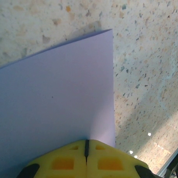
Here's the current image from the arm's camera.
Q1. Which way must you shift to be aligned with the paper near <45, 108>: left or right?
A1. left

